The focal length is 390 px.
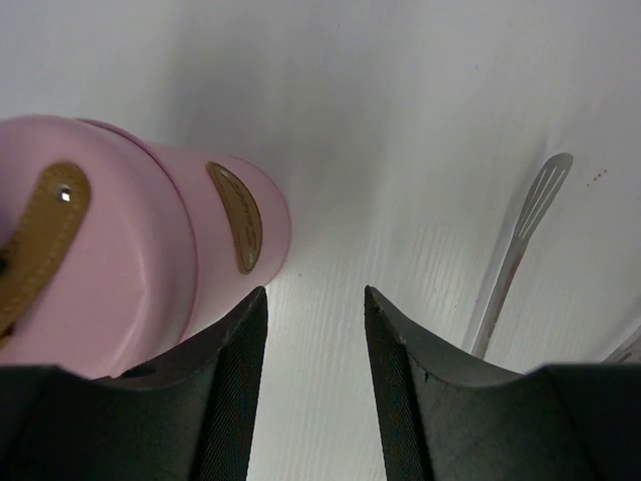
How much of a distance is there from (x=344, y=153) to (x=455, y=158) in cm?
7.3

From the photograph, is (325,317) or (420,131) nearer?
(420,131)

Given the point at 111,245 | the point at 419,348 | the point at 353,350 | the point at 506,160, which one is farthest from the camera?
the point at 353,350

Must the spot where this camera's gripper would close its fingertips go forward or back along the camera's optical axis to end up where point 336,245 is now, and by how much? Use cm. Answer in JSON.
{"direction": "forward", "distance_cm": 12.5}

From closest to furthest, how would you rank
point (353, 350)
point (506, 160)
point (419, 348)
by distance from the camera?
point (419, 348)
point (506, 160)
point (353, 350)

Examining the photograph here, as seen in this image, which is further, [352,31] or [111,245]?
[352,31]

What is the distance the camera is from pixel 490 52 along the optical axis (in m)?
0.242

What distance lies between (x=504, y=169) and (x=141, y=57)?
0.868ft

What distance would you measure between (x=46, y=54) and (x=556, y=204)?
38.0 centimetres

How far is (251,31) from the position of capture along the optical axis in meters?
0.266

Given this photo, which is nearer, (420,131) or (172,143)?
(420,131)

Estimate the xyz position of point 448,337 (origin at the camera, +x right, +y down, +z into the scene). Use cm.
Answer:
(8.9, 6.6, 26.9)

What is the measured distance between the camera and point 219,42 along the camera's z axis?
270 mm

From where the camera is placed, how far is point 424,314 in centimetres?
27.0

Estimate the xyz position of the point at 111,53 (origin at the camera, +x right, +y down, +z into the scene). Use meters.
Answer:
(-0.153, -0.138, 0.285)

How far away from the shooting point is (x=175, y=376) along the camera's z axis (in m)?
0.070

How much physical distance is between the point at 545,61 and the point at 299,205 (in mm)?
178

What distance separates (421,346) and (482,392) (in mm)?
47

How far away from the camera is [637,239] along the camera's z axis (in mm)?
241

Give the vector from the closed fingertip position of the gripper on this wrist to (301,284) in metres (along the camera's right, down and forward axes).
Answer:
(-0.010, 0.010, 0.133)

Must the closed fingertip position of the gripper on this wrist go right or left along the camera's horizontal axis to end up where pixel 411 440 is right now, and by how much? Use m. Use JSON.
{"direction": "right", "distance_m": 0.019}

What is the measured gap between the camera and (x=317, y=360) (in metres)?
0.288

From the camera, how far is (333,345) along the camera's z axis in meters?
0.284

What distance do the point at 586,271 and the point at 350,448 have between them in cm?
20.6

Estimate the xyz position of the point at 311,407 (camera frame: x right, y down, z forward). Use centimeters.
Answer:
(-0.5, 12.5, 29.3)

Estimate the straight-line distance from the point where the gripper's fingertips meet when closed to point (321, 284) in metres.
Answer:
0.131

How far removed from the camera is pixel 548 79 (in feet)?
0.782
